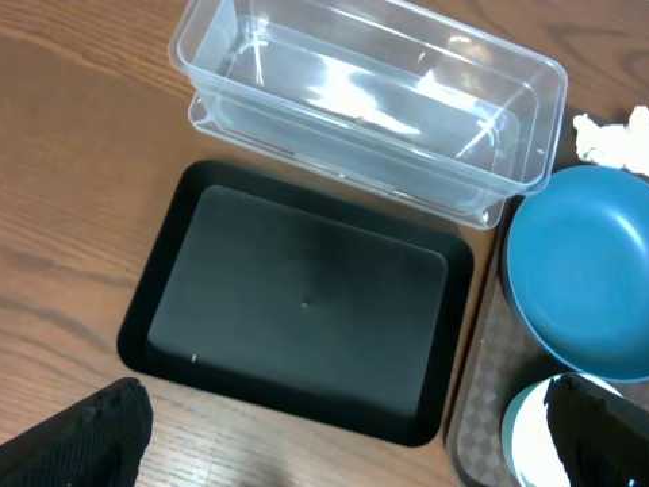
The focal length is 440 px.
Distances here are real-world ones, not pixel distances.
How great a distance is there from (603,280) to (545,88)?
0.201m

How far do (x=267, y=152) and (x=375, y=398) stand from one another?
25.2 centimetres

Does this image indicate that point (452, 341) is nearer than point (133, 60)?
Yes

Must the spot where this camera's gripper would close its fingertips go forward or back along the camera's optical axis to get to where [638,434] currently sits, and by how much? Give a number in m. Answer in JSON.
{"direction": "back", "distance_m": 0.033}

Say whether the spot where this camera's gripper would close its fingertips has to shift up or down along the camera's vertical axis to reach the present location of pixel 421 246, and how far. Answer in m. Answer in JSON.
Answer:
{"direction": "up", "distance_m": 0.030}

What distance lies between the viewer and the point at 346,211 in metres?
0.421

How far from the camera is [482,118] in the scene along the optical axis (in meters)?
0.460

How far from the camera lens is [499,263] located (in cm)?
42.7

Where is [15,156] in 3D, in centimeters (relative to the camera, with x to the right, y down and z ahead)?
(-28.4, -8.0, 41.4)

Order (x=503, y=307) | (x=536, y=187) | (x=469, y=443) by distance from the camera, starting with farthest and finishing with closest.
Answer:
(x=503, y=307) > (x=469, y=443) > (x=536, y=187)

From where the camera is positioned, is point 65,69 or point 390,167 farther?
point 65,69

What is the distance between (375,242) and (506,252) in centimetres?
11.9

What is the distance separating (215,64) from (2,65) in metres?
0.209

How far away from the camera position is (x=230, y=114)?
0.405 metres

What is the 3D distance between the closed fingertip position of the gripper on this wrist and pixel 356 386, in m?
0.309

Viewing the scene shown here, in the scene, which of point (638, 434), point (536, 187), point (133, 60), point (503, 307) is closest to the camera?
point (638, 434)

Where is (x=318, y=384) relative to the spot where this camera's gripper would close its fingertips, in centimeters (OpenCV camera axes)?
(-0.9, 9.0, 29.1)

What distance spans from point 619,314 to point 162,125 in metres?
0.485

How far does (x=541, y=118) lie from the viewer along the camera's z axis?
1.234ft

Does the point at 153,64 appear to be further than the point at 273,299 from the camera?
Yes

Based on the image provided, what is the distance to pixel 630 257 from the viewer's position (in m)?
0.433

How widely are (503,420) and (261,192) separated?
307 millimetres

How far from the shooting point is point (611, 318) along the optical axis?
1.361 ft

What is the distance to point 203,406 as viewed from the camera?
375 mm

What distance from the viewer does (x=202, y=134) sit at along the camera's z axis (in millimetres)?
434

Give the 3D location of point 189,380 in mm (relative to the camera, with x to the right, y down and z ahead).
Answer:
(-114, 117, 378)

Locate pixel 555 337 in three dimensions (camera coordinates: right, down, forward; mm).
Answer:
(217, 88, 401)
